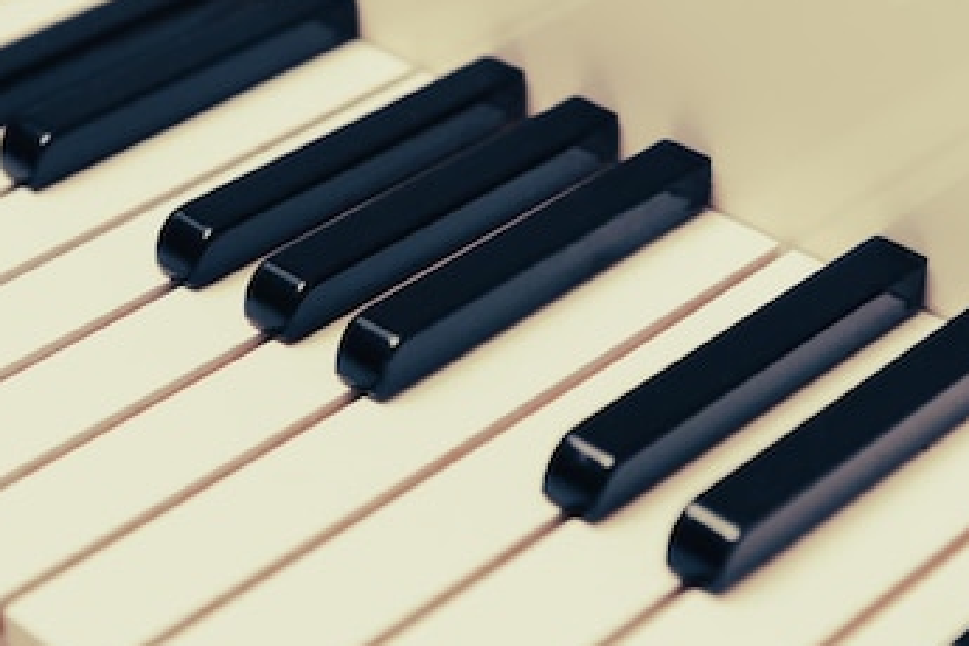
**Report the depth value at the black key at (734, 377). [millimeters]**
651 mm from the camera.

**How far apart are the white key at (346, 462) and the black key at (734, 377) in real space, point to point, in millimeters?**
I get 68 mm.

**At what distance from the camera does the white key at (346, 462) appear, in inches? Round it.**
Its depth is about 25 in.

